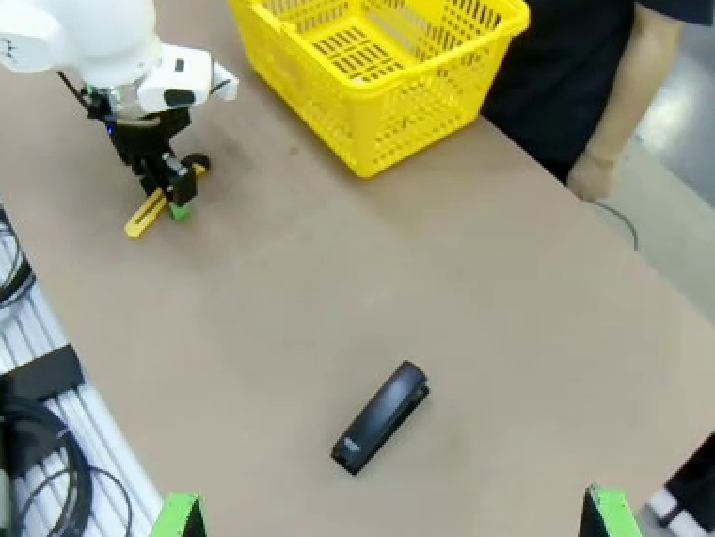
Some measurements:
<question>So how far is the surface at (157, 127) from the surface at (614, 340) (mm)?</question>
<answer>Approximately 546 millimeters.</answer>
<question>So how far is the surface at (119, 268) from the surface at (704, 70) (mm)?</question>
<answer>Approximately 2406 millimeters.</answer>
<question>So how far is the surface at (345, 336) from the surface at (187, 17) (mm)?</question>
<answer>Approximately 625 millimeters.</answer>
